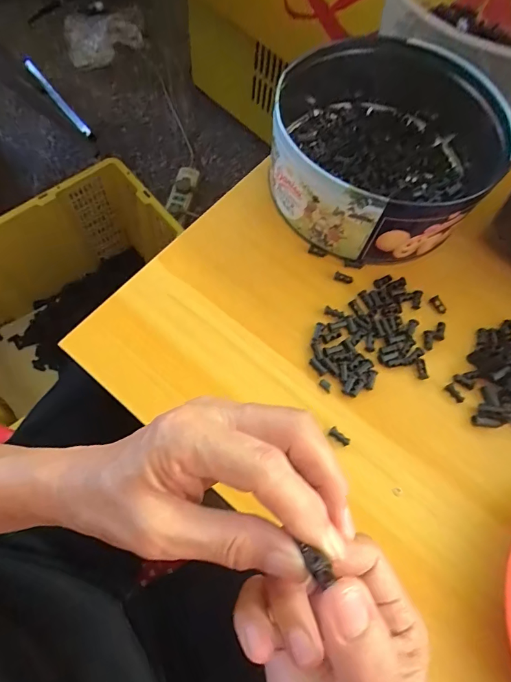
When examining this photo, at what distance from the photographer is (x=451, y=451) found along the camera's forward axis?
0.319 metres

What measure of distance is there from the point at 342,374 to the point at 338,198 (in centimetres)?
13.7

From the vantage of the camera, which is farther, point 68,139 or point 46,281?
point 68,139

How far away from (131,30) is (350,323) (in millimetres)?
1138

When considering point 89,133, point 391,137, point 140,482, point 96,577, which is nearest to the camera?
point 140,482

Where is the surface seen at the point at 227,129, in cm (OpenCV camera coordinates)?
(-8.1, -57.3, 112.9)

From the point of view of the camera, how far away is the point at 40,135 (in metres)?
1.087

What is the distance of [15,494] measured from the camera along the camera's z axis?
20.9 cm

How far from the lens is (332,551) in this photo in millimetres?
159

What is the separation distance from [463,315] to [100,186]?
26.74 inches

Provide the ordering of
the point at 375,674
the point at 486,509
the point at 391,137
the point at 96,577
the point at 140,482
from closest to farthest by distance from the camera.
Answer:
the point at 375,674, the point at 140,482, the point at 486,509, the point at 96,577, the point at 391,137

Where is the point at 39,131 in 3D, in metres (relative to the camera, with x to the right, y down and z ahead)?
(-0.586, -0.560, 1.085)

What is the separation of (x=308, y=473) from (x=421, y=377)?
0.201m

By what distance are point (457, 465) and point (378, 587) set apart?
16.8 cm

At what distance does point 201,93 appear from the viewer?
3.642 feet

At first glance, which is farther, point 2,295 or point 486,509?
point 2,295

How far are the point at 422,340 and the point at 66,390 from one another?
334 millimetres

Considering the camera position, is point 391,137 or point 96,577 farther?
point 391,137

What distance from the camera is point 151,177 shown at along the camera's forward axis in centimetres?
105.8

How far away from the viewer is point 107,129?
112.4 centimetres

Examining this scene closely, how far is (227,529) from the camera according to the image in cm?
16.4

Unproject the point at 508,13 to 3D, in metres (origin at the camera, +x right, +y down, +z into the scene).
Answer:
(0.301, -0.390, 0.518)

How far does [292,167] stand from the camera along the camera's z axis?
33.5 cm
